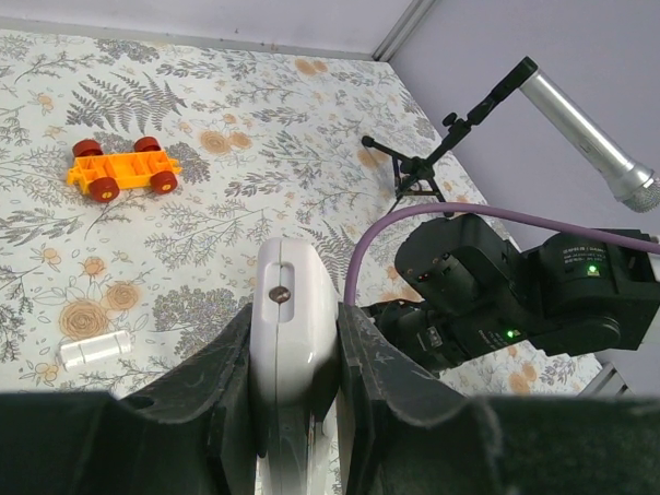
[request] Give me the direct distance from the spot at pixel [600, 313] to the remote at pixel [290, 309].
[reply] 28.7 centimetres
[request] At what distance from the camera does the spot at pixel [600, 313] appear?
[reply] 32.0 centimetres
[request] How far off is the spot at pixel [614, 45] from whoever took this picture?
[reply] 72.5 centimetres
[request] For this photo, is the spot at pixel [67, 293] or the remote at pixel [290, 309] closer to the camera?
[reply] the remote at pixel [290, 309]
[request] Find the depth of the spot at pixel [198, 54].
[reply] 67.6 centimetres
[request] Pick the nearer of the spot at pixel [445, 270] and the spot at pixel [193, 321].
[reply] the spot at pixel [445, 270]
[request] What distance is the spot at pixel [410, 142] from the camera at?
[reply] 85.9 centimetres
